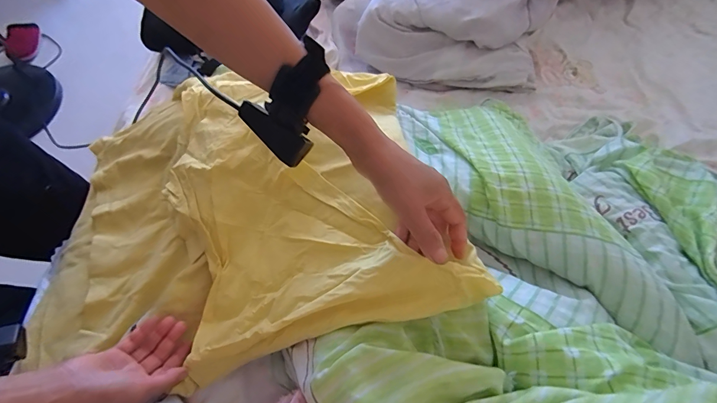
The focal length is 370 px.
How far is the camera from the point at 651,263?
0.443m

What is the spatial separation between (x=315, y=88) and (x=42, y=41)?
184.7 cm

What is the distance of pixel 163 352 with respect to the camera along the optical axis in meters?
0.430

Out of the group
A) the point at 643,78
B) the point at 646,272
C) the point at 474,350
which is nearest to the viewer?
the point at 474,350

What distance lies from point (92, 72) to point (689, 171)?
2414 mm

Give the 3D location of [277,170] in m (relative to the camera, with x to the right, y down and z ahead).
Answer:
(-0.097, -0.037, 0.436)

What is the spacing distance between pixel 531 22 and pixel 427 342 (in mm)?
609

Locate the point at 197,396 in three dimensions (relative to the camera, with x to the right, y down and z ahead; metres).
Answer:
(-0.192, 0.232, 0.431)

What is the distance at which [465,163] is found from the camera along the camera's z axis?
0.505 metres

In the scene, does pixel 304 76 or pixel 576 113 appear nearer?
pixel 304 76

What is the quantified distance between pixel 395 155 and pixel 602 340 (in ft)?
0.915

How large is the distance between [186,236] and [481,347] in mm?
388

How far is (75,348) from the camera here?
429mm

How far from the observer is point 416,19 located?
644mm

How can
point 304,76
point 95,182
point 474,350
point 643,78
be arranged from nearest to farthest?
point 304,76 < point 474,350 < point 95,182 < point 643,78

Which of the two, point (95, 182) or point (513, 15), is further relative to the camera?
point (513, 15)

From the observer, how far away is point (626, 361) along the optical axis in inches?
14.03

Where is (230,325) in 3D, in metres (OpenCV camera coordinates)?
(-0.149, 0.143, 0.419)

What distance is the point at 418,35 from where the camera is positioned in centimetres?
66.7

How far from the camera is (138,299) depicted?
0.460 metres

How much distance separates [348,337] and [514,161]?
12.26 inches

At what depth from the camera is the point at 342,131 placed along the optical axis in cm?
30.9
